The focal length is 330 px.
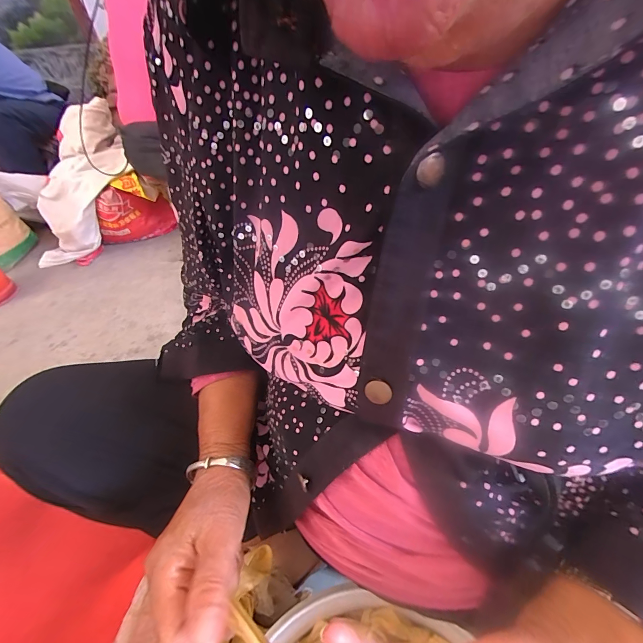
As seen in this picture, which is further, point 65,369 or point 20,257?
point 20,257

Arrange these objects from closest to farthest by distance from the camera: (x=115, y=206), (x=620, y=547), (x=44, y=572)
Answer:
(x=620, y=547) < (x=44, y=572) < (x=115, y=206)

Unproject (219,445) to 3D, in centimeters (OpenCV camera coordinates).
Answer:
(-8.2, 10.1, 26.5)

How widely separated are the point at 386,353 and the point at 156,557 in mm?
199

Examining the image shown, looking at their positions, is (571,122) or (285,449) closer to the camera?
(571,122)

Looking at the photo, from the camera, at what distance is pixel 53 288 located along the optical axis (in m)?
1.129

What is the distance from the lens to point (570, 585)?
16.9 cm

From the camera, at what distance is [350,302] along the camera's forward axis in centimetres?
16.4

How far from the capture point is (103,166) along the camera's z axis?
1122 mm

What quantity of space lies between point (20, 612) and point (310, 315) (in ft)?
1.973

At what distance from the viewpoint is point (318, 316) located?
0.174 m

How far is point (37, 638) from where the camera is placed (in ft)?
1.395

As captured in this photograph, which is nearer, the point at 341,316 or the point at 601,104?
the point at 601,104

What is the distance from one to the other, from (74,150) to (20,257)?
0.490 meters

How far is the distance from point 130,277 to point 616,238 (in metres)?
1.363

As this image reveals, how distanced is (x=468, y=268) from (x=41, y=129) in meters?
2.223

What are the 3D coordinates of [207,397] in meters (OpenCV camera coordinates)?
(-0.100, 0.067, 0.289)

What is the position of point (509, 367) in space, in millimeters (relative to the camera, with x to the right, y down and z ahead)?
(80, 19, 139)

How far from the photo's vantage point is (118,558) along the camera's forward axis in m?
0.507

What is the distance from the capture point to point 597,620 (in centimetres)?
15.3

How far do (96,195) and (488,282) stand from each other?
1.420 metres

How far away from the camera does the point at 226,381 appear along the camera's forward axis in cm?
29.4

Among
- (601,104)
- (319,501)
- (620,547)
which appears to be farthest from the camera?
(319,501)
